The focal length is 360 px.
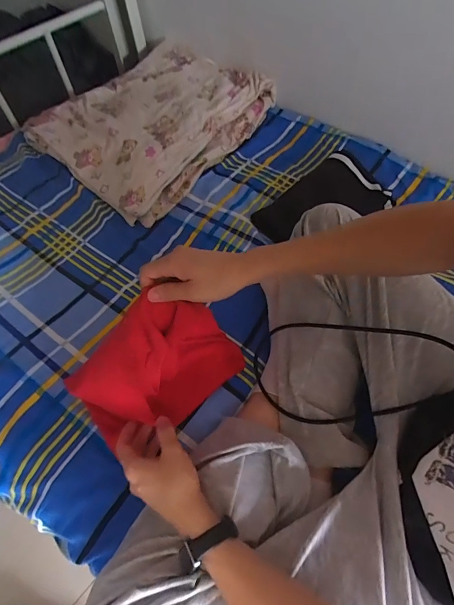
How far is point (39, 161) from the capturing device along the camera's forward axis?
2.869ft

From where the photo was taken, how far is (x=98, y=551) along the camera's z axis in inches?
18.22

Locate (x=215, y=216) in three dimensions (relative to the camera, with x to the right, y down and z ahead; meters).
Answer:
(-0.025, -0.183, 0.765)

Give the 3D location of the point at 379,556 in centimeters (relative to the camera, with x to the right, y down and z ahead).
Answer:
(15.7, 26.1, 36.8)

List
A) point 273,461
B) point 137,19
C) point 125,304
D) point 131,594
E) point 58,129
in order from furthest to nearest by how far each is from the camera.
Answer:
point 137,19 → point 58,129 → point 125,304 → point 273,461 → point 131,594

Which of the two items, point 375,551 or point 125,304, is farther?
point 125,304

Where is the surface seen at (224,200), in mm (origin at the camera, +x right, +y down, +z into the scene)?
(-4, -225, 787)

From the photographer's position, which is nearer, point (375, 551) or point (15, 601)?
point (375, 551)

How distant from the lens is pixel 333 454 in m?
0.471

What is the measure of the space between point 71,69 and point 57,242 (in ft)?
2.523

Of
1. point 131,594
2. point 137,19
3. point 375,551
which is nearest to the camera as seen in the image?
point 131,594

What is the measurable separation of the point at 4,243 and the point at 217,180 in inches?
18.58

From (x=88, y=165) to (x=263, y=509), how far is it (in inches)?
30.69

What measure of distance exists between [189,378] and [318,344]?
201 millimetres

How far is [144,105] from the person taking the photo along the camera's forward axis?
0.904m

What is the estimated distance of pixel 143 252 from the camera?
2.395ft

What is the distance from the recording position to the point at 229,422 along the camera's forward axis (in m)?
0.506

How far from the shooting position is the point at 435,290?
49.0 cm

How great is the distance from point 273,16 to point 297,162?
0.914 ft

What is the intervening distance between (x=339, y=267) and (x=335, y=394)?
203 mm

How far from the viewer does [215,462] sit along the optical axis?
1.459 feet

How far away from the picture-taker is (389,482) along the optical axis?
16.18 inches

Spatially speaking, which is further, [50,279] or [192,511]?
[50,279]
